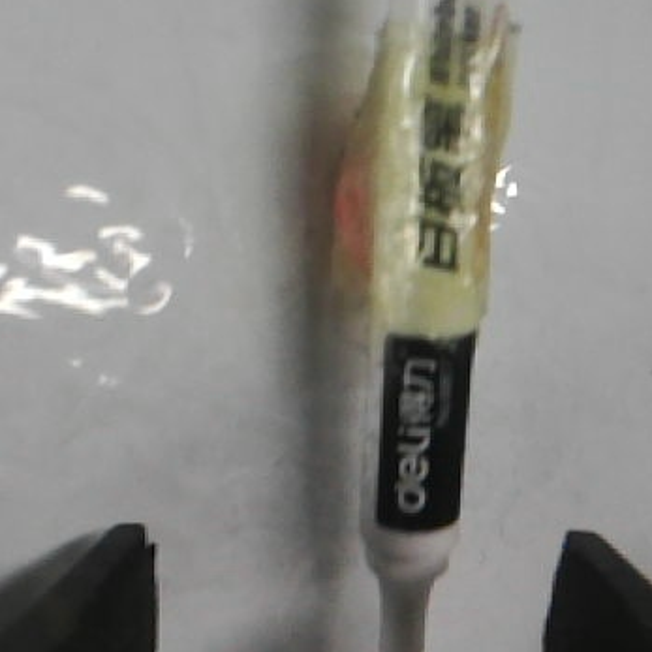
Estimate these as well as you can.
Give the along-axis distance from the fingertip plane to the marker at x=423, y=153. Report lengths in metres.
~0.016 m.
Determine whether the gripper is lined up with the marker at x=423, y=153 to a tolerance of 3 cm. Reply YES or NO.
NO.
